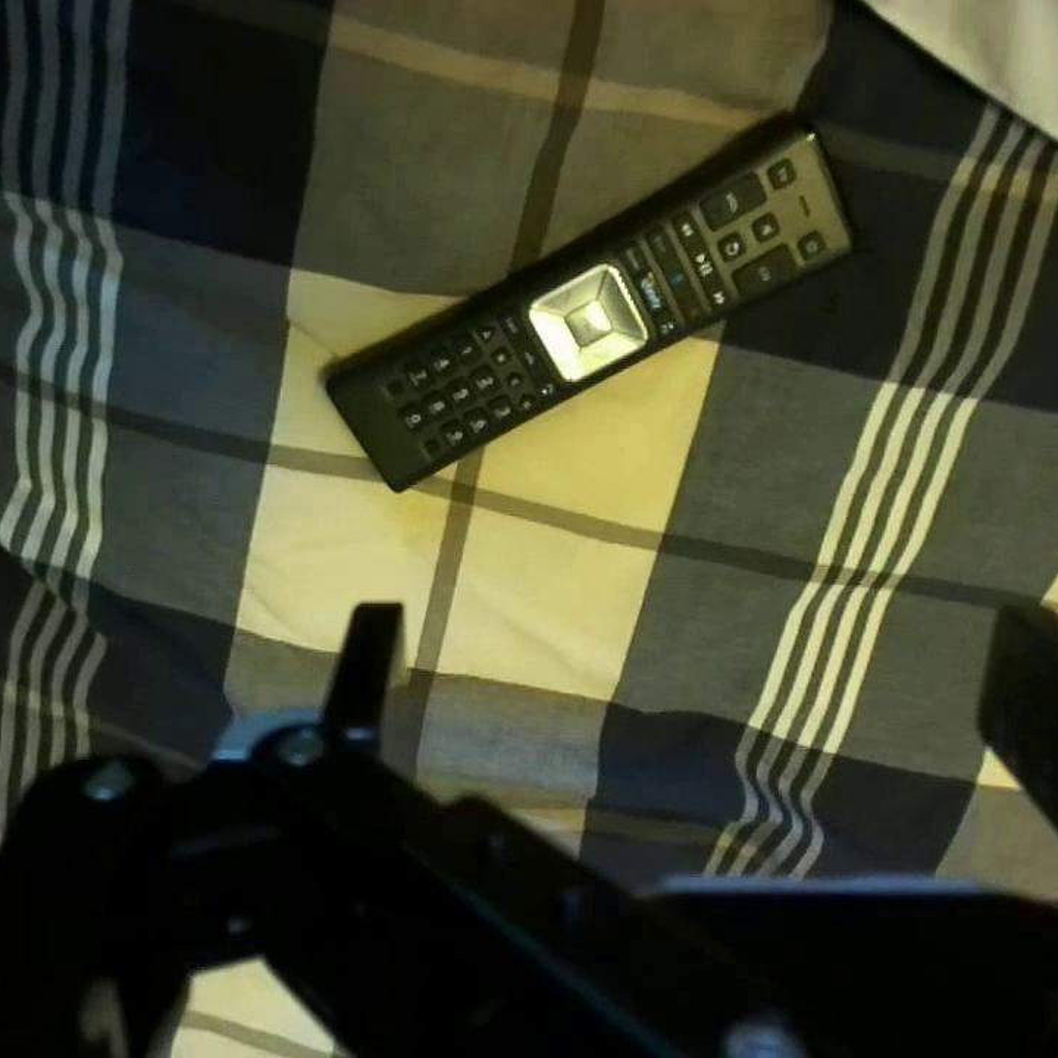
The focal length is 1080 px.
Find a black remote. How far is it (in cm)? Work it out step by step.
Pixel: (742, 225)
Edges: (351, 430), (829, 175)
Apparent size = √((829 − 351)² + (430 − 175)²) = 542 px
Physical size ≈ 18.5 cm
Depth = focal length × physical size / apparent size = 1080 × 18.5 / 542 = 36.9 cm
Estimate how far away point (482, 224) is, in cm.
37.0
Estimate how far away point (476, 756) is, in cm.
45.7
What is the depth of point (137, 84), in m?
0.349
